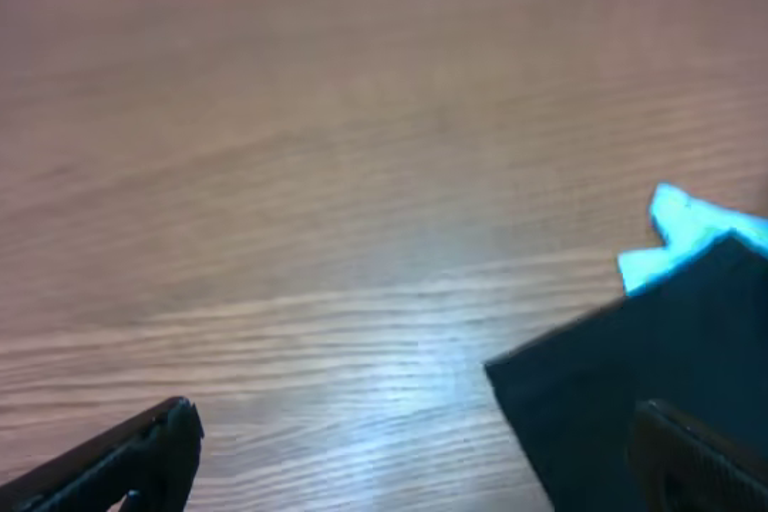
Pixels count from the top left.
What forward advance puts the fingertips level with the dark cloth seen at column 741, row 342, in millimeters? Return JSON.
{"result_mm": 122}

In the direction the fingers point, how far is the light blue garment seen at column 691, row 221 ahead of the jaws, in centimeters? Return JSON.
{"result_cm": 17.8}

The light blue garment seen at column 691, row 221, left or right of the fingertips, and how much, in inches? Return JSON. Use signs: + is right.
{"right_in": 6.3}

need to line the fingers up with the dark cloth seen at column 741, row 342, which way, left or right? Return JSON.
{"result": "right"}

